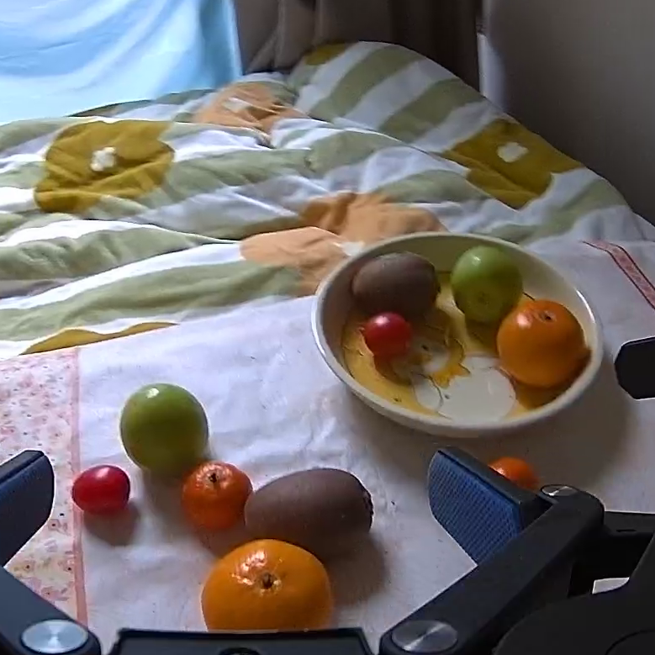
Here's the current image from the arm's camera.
Suppose a toss meant for the cherry tomato at <99, 488> hit the kiwi instead. Did it go wide to the left or right of the target, as seen by the camera? Answer: Right.
Interpolating halfway from the green apple toward the kiwi, is the new point to the left or right of where you started? Answer: Right.
Between the small tangerine at <215, 492> and the cherry tomato at <99, 488>, which has the larger pixel column number, counting from the image's left edge: the cherry tomato at <99, 488> or the small tangerine at <215, 492>? Answer: The small tangerine.
